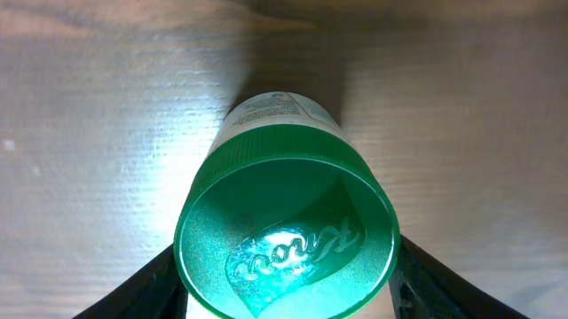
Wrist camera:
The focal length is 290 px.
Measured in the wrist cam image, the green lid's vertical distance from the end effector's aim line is 2 cm up.
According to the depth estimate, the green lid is 8 cm from the camera.
